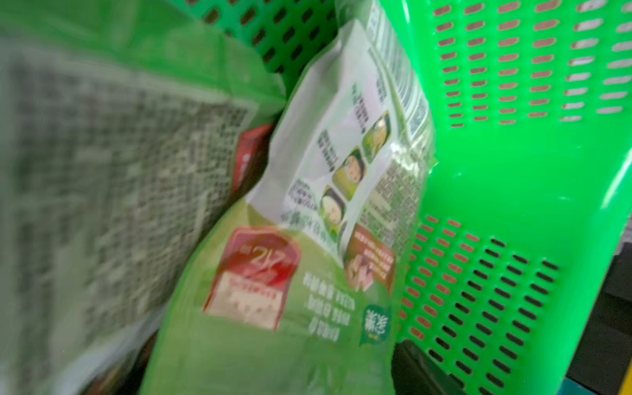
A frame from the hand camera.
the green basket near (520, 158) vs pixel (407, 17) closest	pixel (407, 17)
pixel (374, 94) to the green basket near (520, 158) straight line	11.8 centimeters
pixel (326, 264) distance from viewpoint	9.3 centimeters
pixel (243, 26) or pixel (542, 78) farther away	pixel (542, 78)
